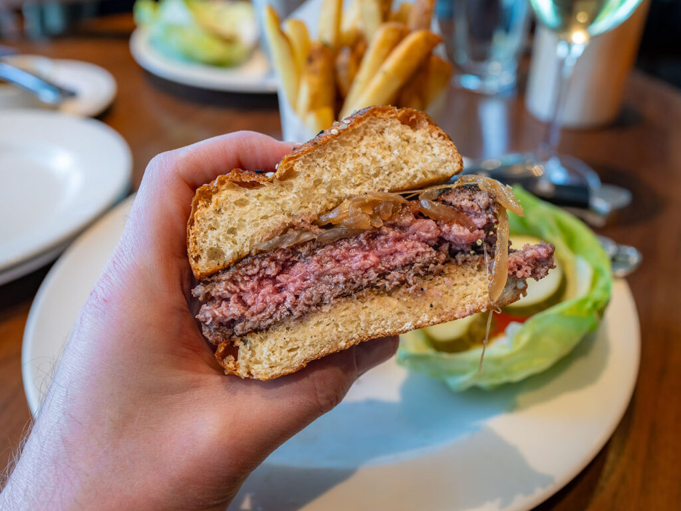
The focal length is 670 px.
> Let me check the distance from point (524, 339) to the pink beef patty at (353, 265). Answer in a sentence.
The distance of point (524, 339) from the pink beef patty at (353, 265) is about 8.8 cm.
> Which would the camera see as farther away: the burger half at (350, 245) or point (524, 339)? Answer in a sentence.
Comparing the burger half at (350, 245) with point (524, 339), the object at greater depth is point (524, 339).
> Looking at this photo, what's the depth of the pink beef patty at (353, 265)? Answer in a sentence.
The distance between the camera and the pink beef patty at (353, 265) comes out to 22.2 cm.
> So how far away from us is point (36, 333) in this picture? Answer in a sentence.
The distance from the camera to point (36, 333) is 27.6 cm.
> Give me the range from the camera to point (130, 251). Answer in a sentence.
The camera is separated from point (130, 251) by 21.7 cm.
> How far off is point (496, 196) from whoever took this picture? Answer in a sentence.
Point (496, 196) has a depth from the camera of 22.9 cm.
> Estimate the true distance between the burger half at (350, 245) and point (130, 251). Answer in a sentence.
From the burger half at (350, 245) to point (130, 251) it is 7.2 cm.
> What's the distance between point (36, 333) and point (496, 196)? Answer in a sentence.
The 3D distance between point (36, 333) and point (496, 196) comes to 19.2 cm.
